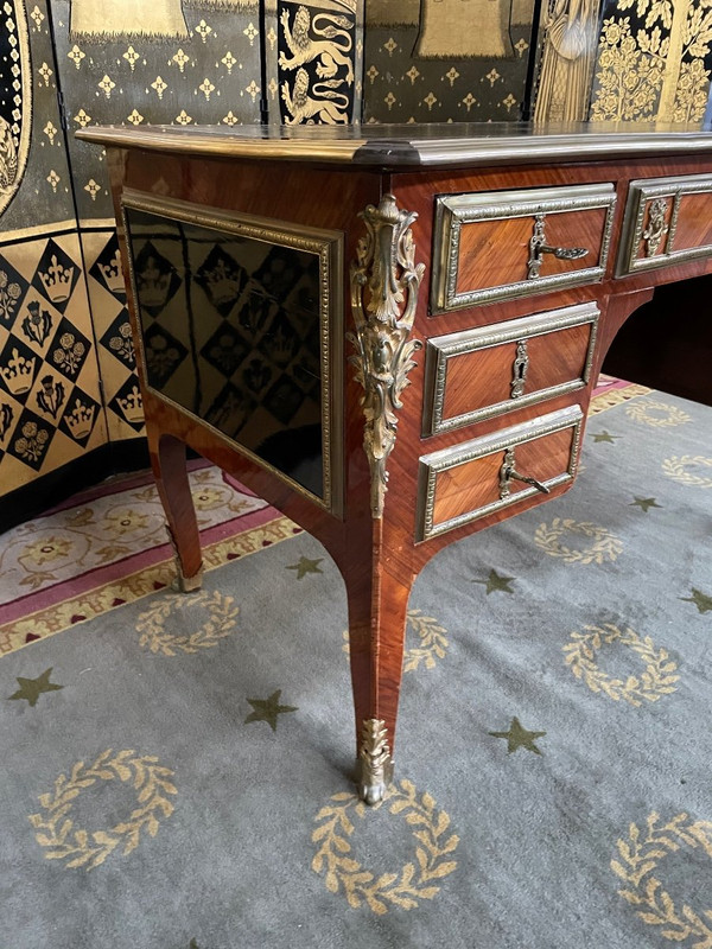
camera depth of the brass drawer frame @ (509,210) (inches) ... 45.5
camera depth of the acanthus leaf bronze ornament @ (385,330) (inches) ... 42.9
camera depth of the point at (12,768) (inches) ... 56.8
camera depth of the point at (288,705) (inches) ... 62.0
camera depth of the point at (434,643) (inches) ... 67.6
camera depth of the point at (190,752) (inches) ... 58.1
